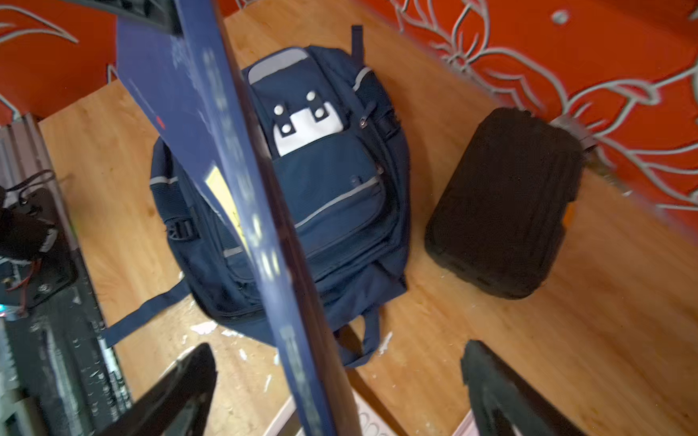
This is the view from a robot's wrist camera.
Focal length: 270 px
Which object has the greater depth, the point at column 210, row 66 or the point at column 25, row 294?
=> point at column 25, row 294
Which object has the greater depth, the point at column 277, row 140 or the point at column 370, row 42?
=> point at column 370, row 42
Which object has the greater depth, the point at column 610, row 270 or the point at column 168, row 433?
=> point at column 610, row 270
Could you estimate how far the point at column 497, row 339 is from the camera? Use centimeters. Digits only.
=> 36.0
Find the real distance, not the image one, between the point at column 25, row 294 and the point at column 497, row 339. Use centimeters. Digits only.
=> 67.8
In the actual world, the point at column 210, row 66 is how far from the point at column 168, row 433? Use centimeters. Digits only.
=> 9.5
